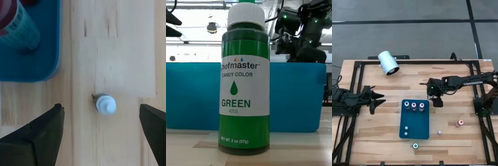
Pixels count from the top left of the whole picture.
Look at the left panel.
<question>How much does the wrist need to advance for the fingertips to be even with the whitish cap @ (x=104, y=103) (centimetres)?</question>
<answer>2.1 centimetres</answer>
